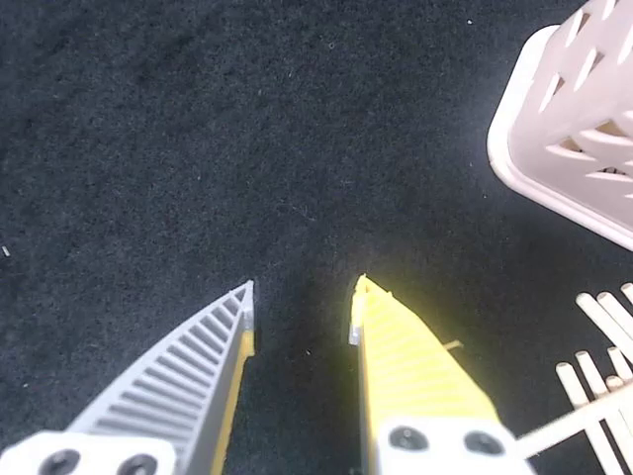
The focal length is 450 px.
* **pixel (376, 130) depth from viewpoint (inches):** 7
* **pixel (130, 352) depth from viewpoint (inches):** 6
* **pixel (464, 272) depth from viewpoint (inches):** 6
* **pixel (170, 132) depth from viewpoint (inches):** 6
